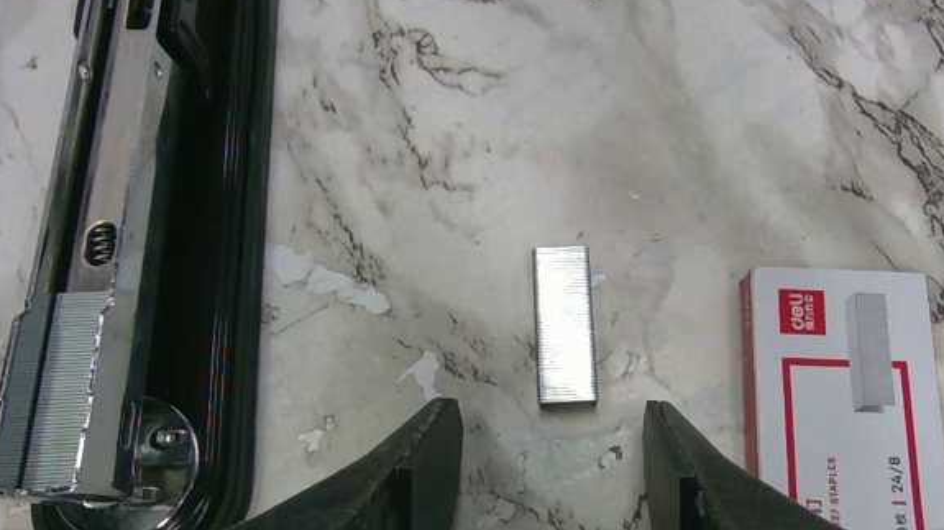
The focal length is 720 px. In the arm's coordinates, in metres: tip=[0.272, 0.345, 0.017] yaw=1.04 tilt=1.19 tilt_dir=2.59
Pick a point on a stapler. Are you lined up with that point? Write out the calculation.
Stapler: pixel (119, 445)
Where the gripper would land, going straight down: (555, 421)
Gap right in the image ≈ -0.078 m
Gap up in the image ≈ -0.010 m
Image right, in the arm's axes = (cos(yaw), sin(yaw)) = (cos(1.04), sin(1.04)) = (0.506, 0.862)
Image up, in the arm's axes = (-sin(yaw), cos(yaw)) = (-0.862, 0.506)
Move = gap right · image right + gap up · image up = -0.078 · (0.506, 0.862) + (-0.010) · (-0.862, 0.506) = (-0.031, -0.072) m
New position = tip + move = (0.272, 0.345) + (-0.031, -0.072) = (0.241, 0.273) m
Length of the move = √((-0.031)² + (-0.072)²) = 0.078 m
Lined up (within 0.02 m)? 0.078 ≥ 0.02, so no
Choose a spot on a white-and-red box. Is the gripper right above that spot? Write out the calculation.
White-and-red box: pixel (844, 424)
Where the gripper would land, going straight down: (555, 421)
Gap right in the image ≈ 0.059 m
Gap up in the image ≈ -0.002 m
Image right, in the arm's axes = (cos(yaw), sin(yaw)) = (cos(1.04), sin(1.04)) = (0.506, 0.862)
Image up, in the arm's axes = (-sin(yaw), cos(yaw)) = (-0.862, 0.506)
Move = gap right · image right + gap up · image up = 0.059 · (0.506, 0.862) + (-0.002) · (-0.862, 0.506) = (0.032, 0.050) m
New position = tip + move = (0.272, 0.345) + (0.032, 0.050) = (0.304, 0.395) m
Length of the move = √(0.032² + 0.050²) = 0.059 m
Lined up (within 0.02 m)? 0.059 ≥ 0.02, so no
